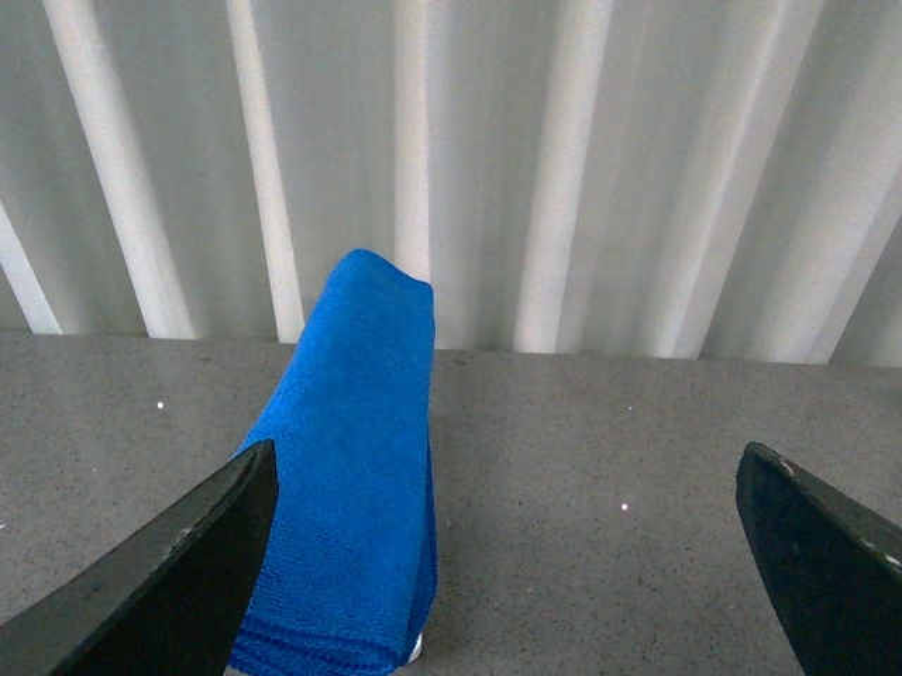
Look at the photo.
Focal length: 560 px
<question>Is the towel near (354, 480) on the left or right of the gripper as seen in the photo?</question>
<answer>Left.</answer>
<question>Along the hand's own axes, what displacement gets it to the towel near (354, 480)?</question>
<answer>Left by 5.9 cm / down by 14.2 cm / forward by 14.6 cm.</answer>
